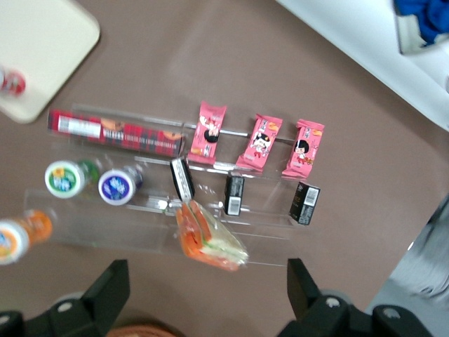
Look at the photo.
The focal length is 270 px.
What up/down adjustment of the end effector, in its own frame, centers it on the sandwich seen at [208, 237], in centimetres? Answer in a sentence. Go 7.2 cm down.
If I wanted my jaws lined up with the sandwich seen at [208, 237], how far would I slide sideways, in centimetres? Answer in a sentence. My estimate is 1.8 cm left.
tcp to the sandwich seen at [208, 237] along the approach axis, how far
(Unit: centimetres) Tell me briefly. 21.8 cm in the pointing direction.
